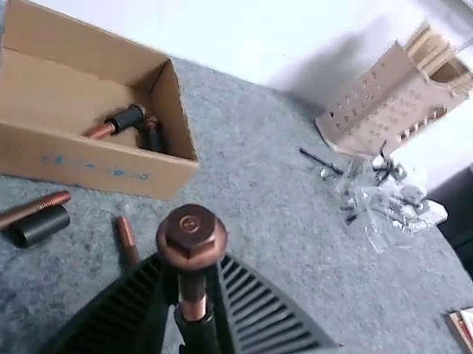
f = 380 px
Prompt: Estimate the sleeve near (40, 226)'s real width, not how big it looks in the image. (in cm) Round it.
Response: 2 cm

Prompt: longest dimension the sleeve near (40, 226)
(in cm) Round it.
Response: 4 cm

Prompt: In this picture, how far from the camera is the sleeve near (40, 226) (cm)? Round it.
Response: 25 cm

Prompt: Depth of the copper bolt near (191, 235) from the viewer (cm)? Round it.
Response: 11 cm

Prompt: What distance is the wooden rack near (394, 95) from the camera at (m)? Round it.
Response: 0.51 m

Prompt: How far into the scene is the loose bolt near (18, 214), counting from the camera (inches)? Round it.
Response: 10 in

